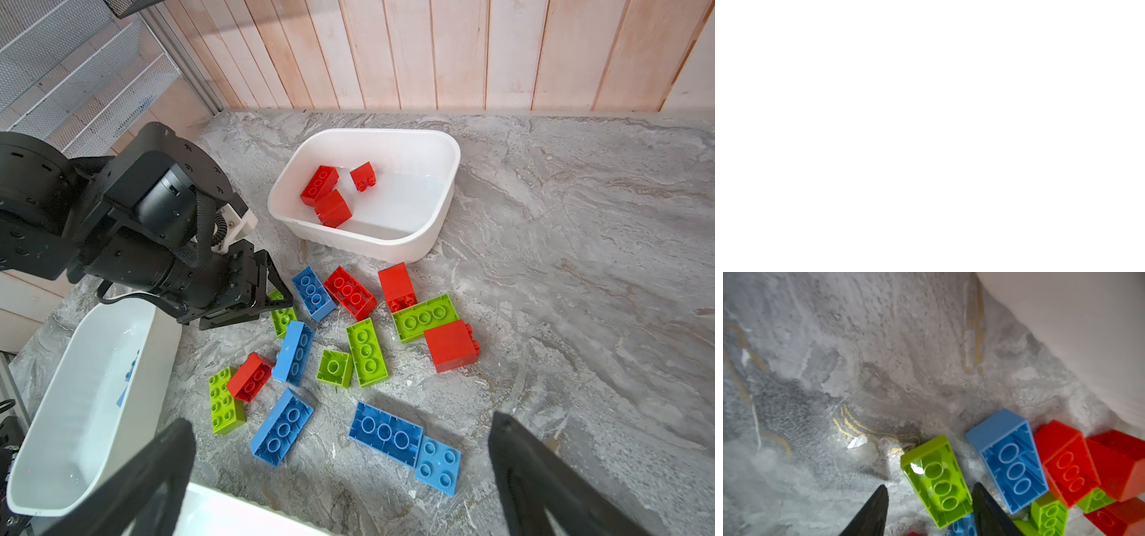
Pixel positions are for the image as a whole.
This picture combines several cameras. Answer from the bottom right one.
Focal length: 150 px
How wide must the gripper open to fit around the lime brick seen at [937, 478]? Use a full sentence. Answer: To grasp the lime brick seen at [937, 478], the gripper must open about 3.2 centimeters.
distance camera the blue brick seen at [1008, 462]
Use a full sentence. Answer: The depth of the blue brick seen at [1008, 462] is 9.1 centimeters.
